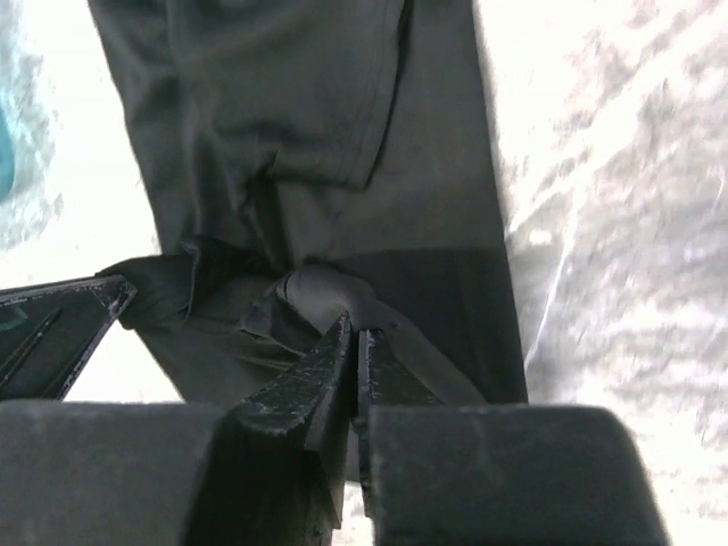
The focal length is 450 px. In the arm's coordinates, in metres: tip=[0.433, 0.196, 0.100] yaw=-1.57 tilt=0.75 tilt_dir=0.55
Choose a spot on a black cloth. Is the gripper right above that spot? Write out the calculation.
Black cloth: pixel (304, 131)
Where the gripper would land: (437, 270)
Offset right in the image ~ -0.071 m
Offset up in the image ~ 0.068 m
Image right, in the arm's axes = (cos(yaw), sin(yaw)) = (cos(-1.57), sin(-1.57)) = (0.001, -1.000)
Image up, in the arm's axes = (-sin(yaw), cos(yaw)) = (1.000, 0.001)
Move = offset right * image right + offset up * image up = -0.071 * (0.001, -1.000) + 0.068 * (1.000, 0.001) = (0.068, 0.071) m
New position = tip + move = (0.433, 0.196) + (0.068, 0.071) = (0.501, 0.267) m
Length of the move = sqrt(0.068**2 + 0.071**2) = 0.098 m
Lined up (within 0.02 m)? 0.098 >= 0.02, so no
